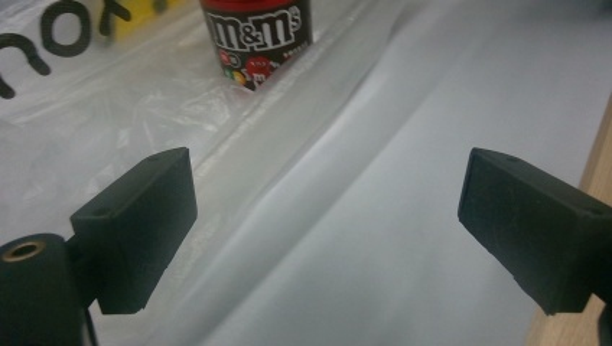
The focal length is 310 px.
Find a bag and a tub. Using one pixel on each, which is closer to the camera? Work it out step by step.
Bag: pixel (108, 108), depth ≈ 21.4 cm
Tub: pixel (256, 35), depth ≈ 17.0 cm
Comparison: 17.0 < 21.4
Answer: tub
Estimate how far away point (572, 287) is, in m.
0.063
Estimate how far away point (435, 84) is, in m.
0.206
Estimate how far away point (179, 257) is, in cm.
13.7
